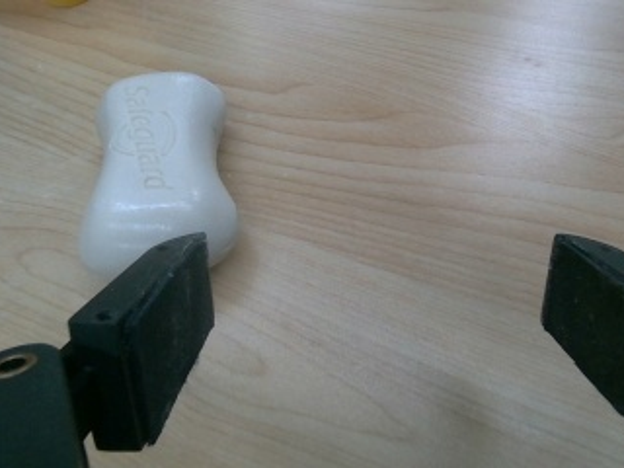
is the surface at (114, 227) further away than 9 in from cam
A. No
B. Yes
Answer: A.
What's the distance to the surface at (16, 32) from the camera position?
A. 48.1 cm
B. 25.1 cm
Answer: B.
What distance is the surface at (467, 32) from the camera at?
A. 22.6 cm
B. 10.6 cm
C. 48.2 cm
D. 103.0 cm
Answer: A.
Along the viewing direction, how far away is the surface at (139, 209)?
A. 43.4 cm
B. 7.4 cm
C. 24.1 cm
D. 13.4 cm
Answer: D.
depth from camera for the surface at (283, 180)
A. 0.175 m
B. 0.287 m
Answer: A.
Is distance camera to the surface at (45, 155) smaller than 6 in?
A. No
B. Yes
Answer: A.
